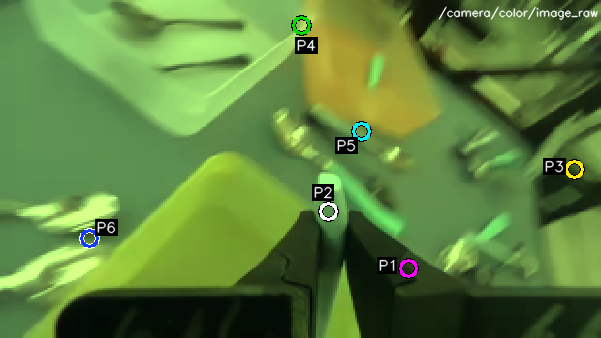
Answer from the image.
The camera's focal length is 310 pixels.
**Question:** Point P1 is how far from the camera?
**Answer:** Approximately 2.6 inches

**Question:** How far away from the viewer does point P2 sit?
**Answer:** Approximately 3.7 inches

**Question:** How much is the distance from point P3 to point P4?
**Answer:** Approximately 26.9 inches

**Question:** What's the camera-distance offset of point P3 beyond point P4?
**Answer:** Approximately 10.0 inches

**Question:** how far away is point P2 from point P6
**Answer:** Approximately 7.9 inches

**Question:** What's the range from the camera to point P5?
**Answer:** Approximately 16.6 inches

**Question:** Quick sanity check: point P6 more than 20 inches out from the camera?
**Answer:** No

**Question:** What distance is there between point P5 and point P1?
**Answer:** Approximately 14.5 inches

